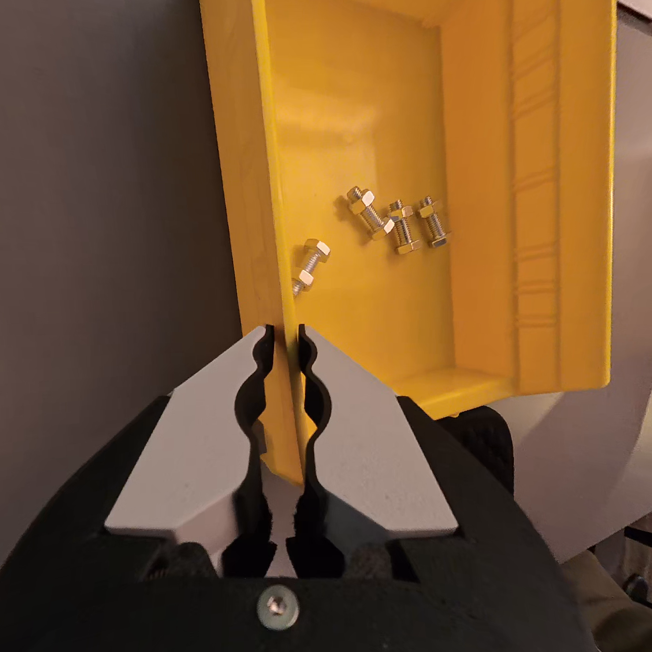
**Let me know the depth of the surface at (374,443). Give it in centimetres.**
Approx. 8 centimetres

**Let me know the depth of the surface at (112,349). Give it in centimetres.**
Approx. 18 centimetres

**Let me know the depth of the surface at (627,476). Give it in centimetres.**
Approx. 48 centimetres

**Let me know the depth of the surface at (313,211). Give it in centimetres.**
Approx. 24 centimetres

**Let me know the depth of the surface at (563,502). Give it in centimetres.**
Approx. 41 centimetres

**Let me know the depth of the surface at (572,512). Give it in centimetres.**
Approx. 42 centimetres

